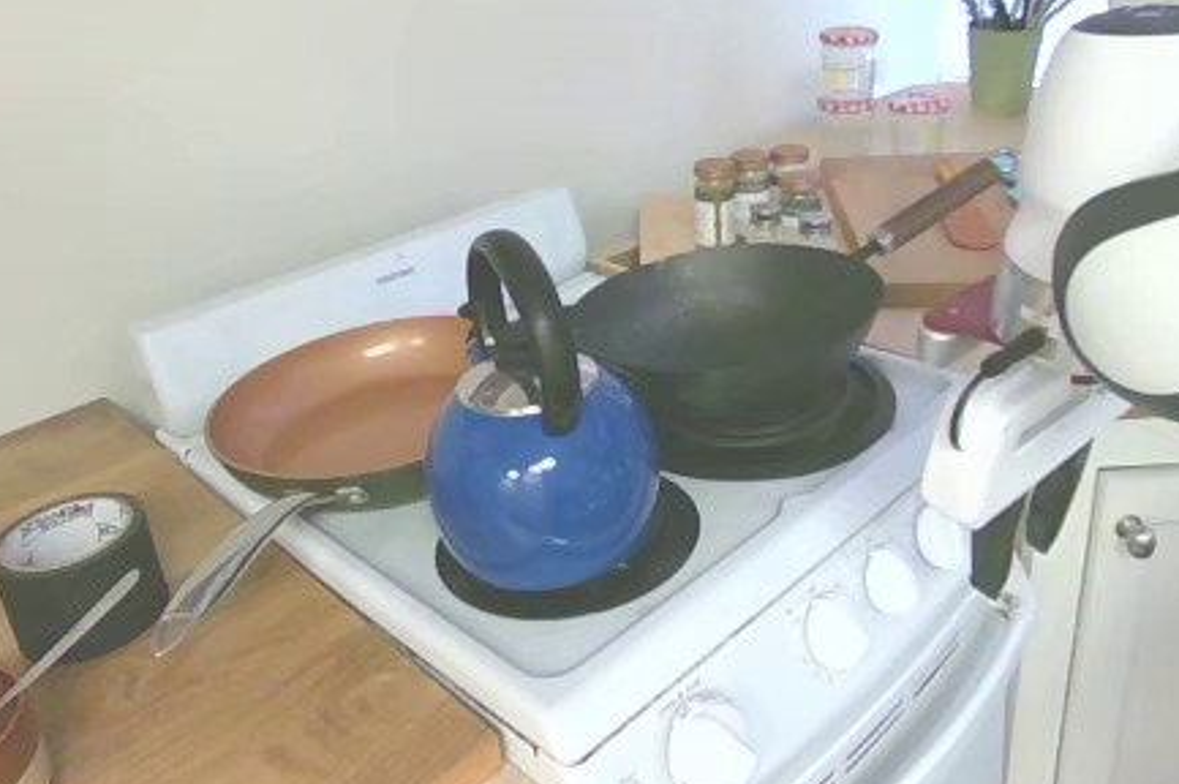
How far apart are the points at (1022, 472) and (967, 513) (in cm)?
4.4
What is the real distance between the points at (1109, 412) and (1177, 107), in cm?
21.5
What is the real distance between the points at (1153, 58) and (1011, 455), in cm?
20.8
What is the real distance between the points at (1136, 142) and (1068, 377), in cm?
13.6
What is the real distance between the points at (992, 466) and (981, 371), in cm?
5.1
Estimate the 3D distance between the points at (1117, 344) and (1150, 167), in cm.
11.8
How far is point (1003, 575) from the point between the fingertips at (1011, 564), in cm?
3.5
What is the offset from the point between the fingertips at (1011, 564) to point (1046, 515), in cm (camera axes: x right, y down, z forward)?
1.9, -3.3, -0.8
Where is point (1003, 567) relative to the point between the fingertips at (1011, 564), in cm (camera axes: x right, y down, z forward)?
-1.7, -0.8, -3.5
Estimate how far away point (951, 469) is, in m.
0.547
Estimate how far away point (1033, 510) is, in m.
0.666
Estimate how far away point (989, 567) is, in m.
0.643
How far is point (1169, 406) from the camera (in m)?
0.417
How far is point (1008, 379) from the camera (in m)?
0.543
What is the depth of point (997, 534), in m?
0.622
